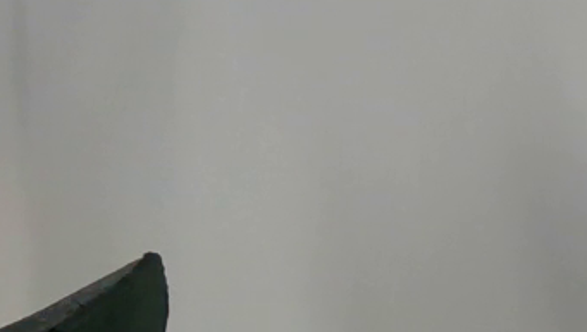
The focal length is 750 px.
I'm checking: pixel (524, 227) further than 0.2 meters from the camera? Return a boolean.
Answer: true
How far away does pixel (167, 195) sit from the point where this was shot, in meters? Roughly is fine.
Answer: 0.43 meters
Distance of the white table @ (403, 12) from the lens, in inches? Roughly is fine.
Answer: 15 inches
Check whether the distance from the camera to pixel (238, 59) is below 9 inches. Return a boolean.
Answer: false
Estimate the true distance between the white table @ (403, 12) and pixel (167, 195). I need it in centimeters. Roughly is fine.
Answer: 17 centimeters
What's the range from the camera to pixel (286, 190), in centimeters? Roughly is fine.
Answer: 38 centimeters
